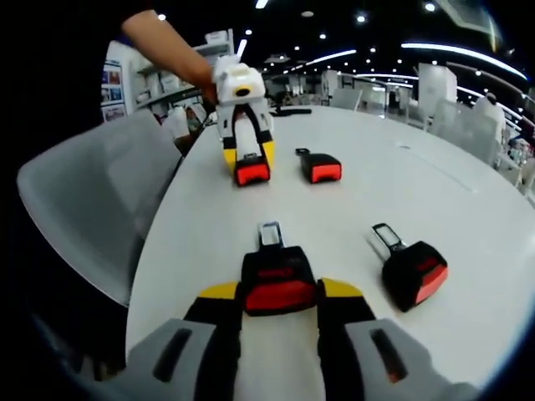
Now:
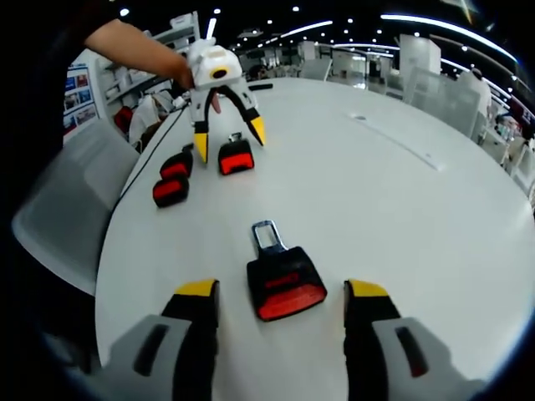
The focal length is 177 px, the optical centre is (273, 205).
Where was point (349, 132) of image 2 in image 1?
[402, 157]
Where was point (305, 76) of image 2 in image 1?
[334, 104]
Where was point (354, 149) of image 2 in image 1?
[412, 172]
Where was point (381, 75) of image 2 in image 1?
[400, 106]
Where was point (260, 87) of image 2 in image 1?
[299, 111]
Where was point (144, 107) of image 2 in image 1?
[174, 118]
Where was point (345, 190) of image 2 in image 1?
[420, 202]
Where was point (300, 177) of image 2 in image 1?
[383, 190]
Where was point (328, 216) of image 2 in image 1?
[417, 222]
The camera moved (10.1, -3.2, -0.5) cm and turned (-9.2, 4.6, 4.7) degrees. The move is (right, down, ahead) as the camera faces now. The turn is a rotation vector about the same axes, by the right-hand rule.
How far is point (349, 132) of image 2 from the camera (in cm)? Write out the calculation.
Same point in image 1: (402, 157)
Lens distortion: too large to triangulate
Depth by eye: about 32.5 cm
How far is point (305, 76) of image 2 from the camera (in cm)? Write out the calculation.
Same point in image 1: (334, 104)
Lens distortion: too large to triangulate
Depth by eye: about 137.8 cm
